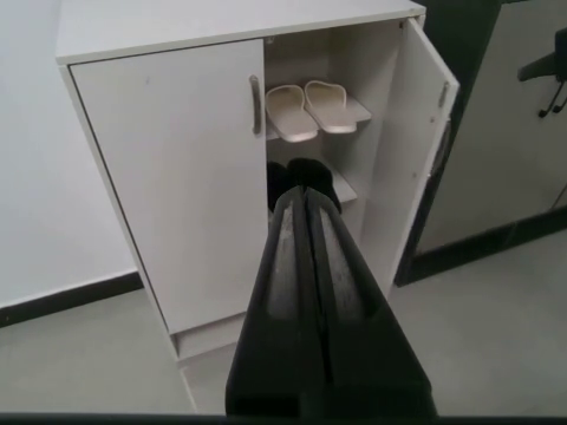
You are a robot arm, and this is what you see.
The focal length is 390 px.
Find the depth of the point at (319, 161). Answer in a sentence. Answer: The picture puts the point at (319, 161) at a depth of 89 cm.
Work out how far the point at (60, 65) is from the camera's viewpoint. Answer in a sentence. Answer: The depth at the point at (60, 65) is 37 cm.
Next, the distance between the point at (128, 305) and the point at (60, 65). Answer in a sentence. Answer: The actual distance between the point at (128, 305) and the point at (60, 65) is close to 69 cm.
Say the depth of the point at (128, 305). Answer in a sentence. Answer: The estimated depth of the point at (128, 305) from the camera is 93 cm.
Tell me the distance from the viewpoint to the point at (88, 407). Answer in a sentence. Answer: The range from the camera to the point at (88, 407) is 76 cm.
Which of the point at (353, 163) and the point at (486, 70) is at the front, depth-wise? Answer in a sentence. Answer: Of the point at (486, 70) and the point at (353, 163), the one nearer the lens is the point at (486, 70).
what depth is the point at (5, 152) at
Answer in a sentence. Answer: The point at (5, 152) sits 64 cm from the camera.
